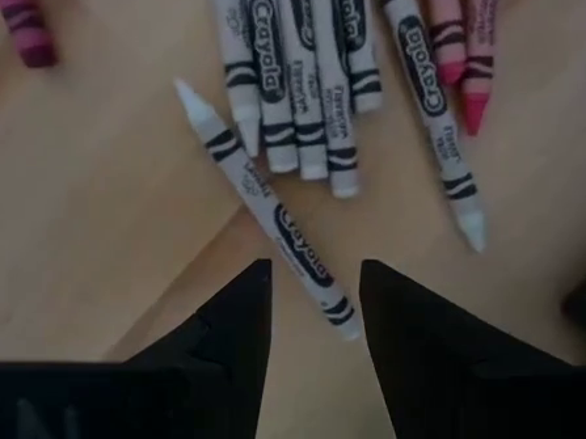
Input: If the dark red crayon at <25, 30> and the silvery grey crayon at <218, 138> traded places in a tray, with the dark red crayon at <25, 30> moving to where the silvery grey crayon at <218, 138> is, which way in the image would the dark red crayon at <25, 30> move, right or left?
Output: Right
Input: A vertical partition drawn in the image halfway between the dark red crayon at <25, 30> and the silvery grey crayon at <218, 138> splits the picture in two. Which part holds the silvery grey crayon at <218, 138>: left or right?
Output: Right
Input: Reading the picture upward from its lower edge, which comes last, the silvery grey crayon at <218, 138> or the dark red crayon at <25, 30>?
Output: The dark red crayon
